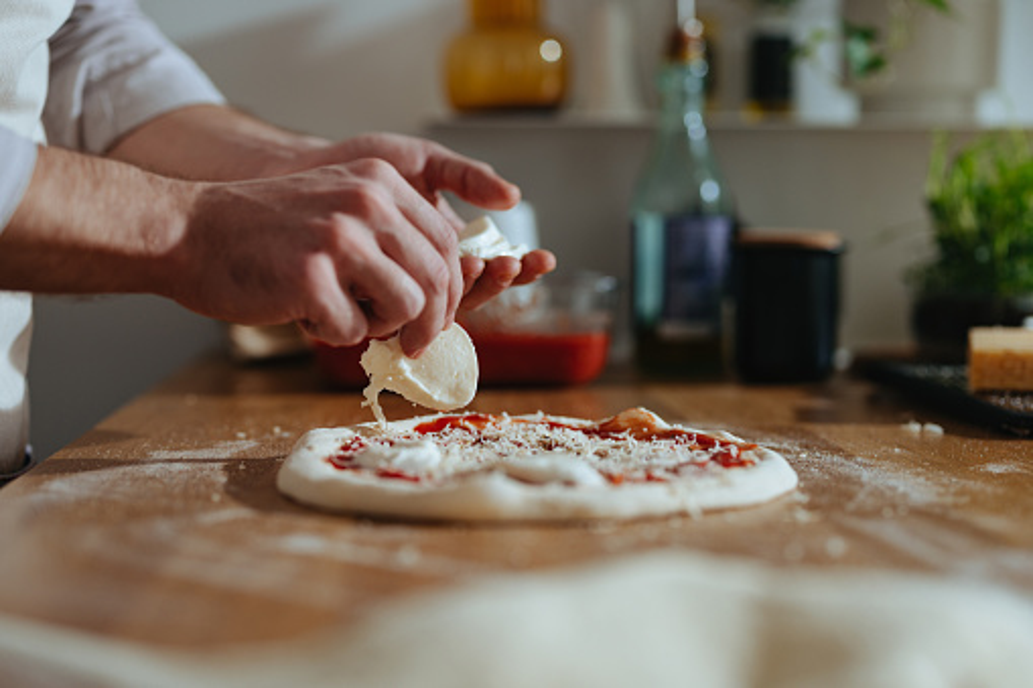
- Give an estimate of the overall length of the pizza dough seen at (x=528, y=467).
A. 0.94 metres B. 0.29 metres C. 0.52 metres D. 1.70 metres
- B
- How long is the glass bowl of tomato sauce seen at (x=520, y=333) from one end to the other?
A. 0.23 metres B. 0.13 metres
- A
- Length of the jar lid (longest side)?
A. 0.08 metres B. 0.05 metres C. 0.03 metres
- A
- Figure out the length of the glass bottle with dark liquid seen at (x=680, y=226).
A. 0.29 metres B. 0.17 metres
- A
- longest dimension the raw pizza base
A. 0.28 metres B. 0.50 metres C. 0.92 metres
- A
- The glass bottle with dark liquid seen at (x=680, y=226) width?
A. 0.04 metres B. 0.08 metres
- B
